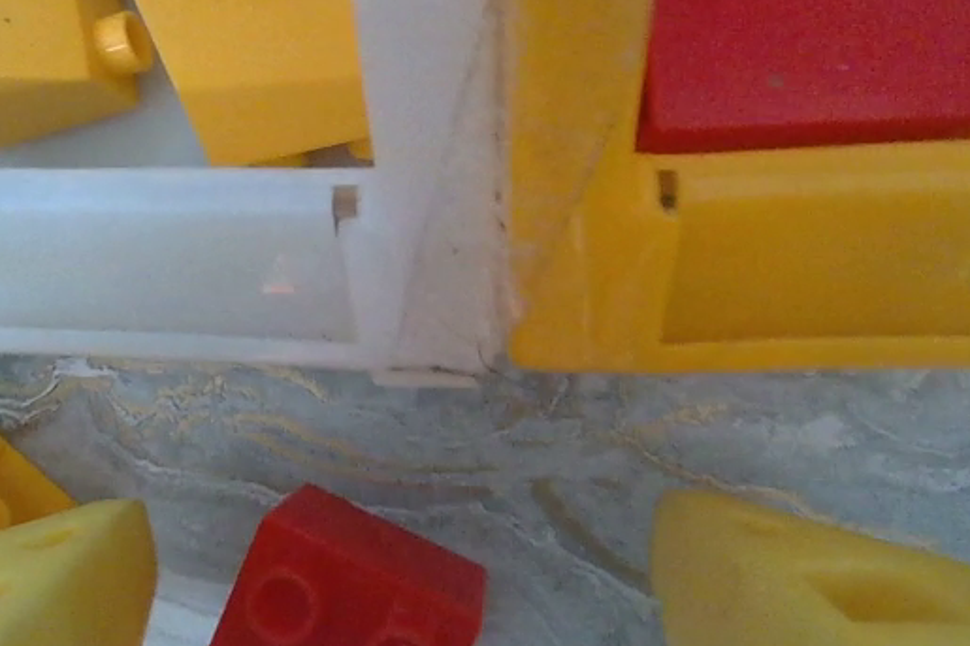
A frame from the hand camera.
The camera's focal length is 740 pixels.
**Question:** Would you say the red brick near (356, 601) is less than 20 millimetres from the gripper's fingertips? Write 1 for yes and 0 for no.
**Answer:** 1

